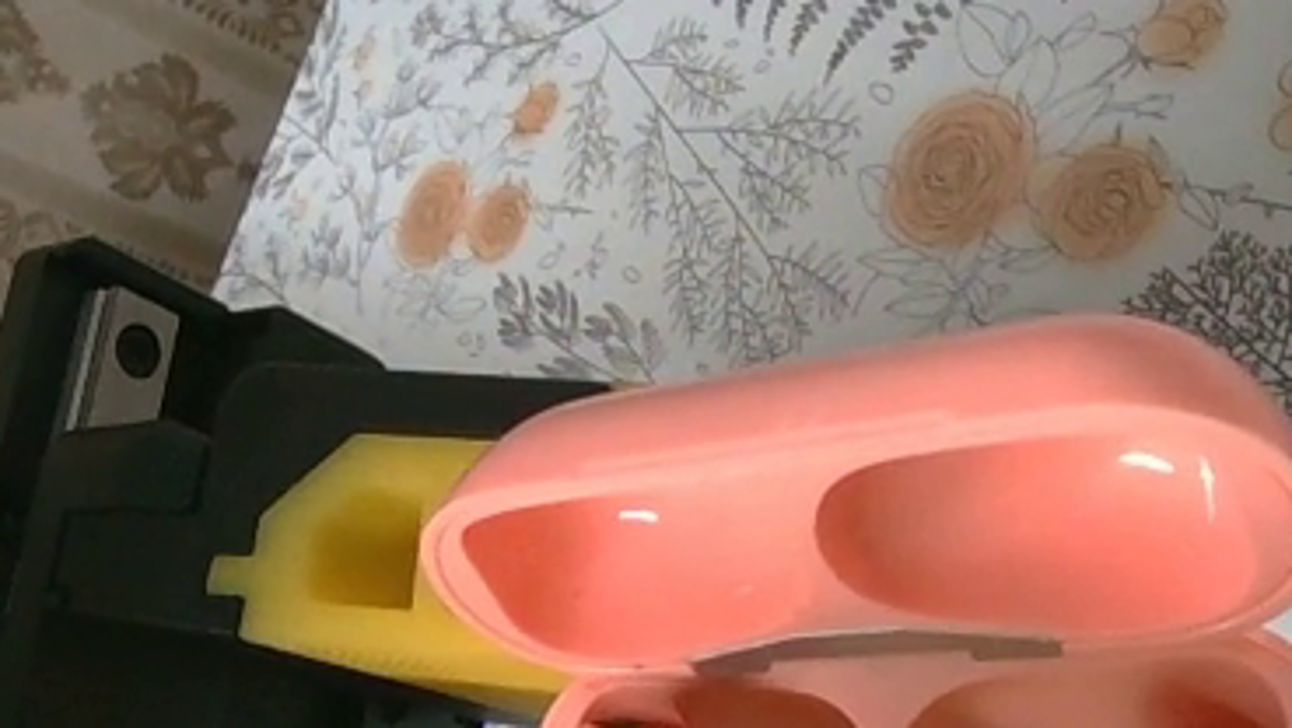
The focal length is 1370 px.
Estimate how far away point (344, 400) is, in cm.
12.5
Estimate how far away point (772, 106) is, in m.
0.377
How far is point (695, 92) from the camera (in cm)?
40.1
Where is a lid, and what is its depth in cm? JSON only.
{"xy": [1076, 481], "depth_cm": 8.2}
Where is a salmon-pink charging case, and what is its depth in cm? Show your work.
Location: (905, 614)
Endpoints: (547, 723), (1277, 613)
Apparent size = sqrt((1277 - 547)^2 + (723 - 613)^2) = 738 px
Actual size: about 5.1 cm
Distance = focal length * actual size / apparent size = 1370 * 5.1 / 738 = 9.5 cm
